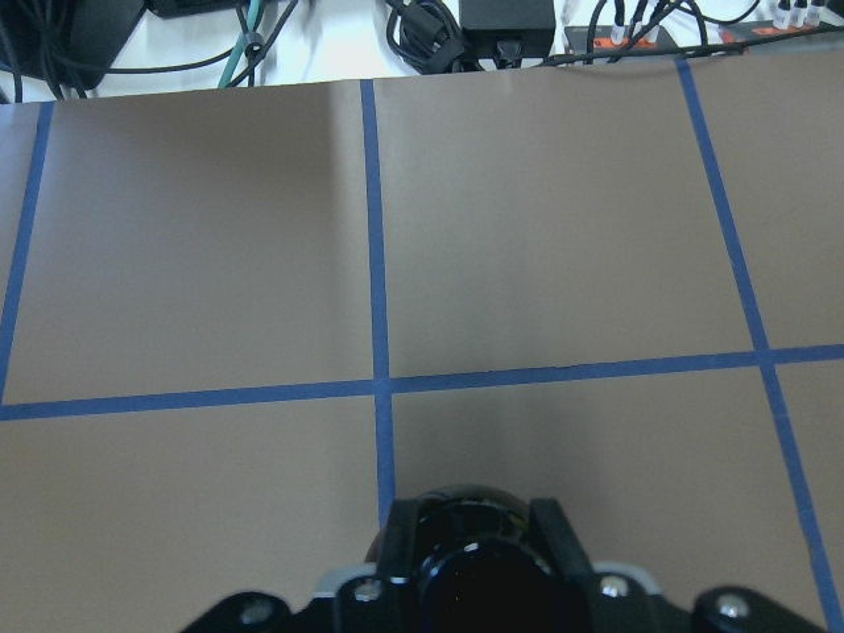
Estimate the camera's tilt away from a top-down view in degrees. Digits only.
21
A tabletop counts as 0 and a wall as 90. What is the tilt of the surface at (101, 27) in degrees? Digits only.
9
